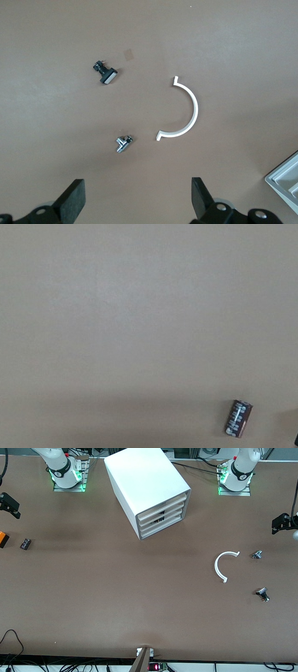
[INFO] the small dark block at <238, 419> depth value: 0.578 meters
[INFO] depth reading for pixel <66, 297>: 0.577 meters
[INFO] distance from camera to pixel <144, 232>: 0.585 meters
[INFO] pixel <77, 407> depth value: 0.582 meters
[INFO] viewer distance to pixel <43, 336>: 0.575 meters
